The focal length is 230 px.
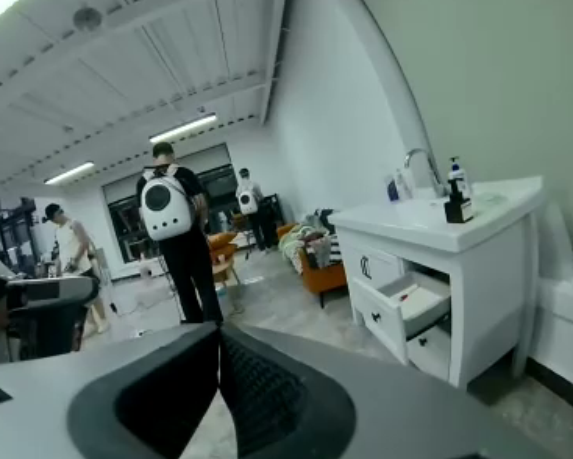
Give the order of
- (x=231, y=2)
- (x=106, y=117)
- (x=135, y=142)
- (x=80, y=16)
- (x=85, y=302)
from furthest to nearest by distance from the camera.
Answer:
1. (x=135, y=142)
2. (x=106, y=117)
3. (x=231, y=2)
4. (x=80, y=16)
5. (x=85, y=302)

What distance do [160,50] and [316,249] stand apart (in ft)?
8.36

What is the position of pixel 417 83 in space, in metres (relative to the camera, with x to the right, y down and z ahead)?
(0.812, -0.819, 1.213)

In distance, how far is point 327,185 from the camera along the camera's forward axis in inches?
111.36

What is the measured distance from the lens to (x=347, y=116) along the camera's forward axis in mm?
1812

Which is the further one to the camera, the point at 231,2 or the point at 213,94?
the point at 213,94

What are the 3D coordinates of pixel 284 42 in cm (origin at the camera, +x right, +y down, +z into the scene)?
(8.8, -214.5, 229.4)

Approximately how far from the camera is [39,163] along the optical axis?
8.580ft

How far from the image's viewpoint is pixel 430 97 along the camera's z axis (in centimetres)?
118.2

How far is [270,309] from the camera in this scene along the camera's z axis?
7.219 ft

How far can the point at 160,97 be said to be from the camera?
2.75 m

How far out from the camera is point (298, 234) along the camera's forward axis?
2.86m

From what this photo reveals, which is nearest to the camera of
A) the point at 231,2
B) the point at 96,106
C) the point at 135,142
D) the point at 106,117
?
the point at 231,2

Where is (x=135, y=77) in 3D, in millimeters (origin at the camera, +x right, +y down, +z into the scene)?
(-1720, -1828, 2064)

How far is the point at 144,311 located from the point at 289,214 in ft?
9.83

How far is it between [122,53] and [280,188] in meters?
3.31

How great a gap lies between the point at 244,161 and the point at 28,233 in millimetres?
4587

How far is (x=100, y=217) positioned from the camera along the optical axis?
3.44 metres

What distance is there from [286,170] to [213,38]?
2662mm

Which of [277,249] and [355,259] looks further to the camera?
[277,249]

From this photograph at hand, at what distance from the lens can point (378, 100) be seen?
137.9cm

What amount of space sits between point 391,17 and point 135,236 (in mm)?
4454

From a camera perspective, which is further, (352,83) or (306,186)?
(306,186)
